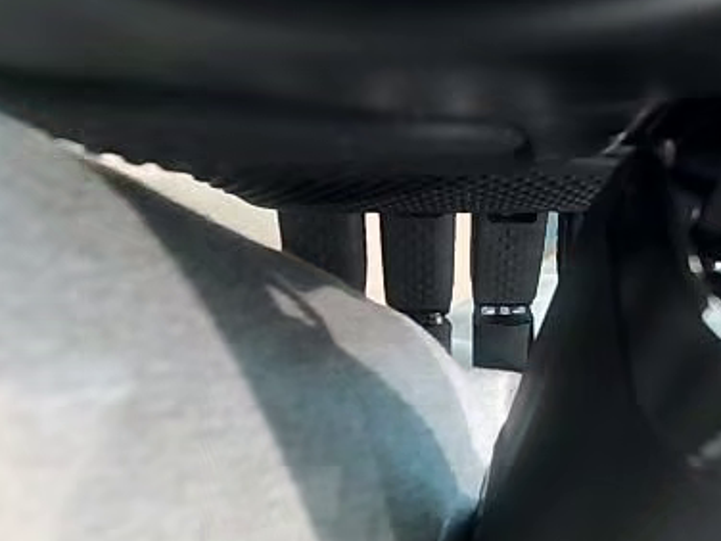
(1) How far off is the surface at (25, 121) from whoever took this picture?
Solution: 2.7 inches from the camera.
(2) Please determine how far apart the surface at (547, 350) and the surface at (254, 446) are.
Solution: roughly 1.4 inches
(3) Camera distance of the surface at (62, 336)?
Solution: The surface at (62, 336) sits about 2.4 inches away.
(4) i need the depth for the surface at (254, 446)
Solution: About 2.7 inches from the camera.
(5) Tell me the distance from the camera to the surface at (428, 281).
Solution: Depth: 5.1 inches.
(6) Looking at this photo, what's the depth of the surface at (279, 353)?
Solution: 3.0 inches from the camera.
